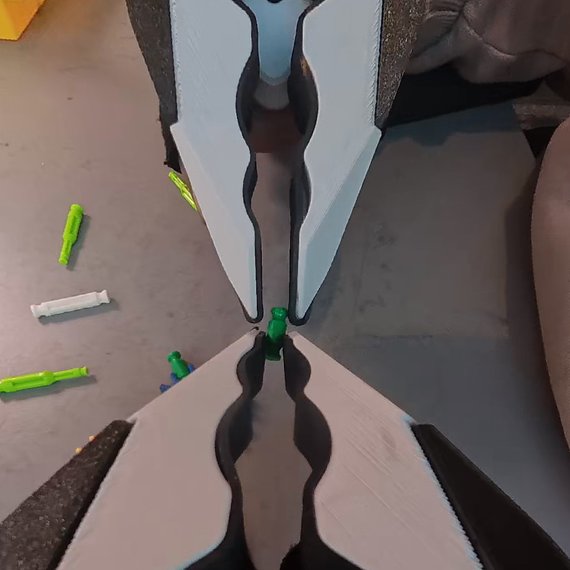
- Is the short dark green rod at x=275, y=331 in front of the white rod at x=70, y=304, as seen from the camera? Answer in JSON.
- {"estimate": true}
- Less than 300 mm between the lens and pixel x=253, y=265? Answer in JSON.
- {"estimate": true}
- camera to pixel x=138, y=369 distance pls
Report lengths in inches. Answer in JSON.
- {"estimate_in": 7.5}
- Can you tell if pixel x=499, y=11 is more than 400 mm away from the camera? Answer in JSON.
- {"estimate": false}
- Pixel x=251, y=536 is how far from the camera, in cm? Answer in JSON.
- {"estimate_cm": 14.7}
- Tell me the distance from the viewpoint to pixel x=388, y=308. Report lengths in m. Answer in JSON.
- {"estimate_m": 0.218}
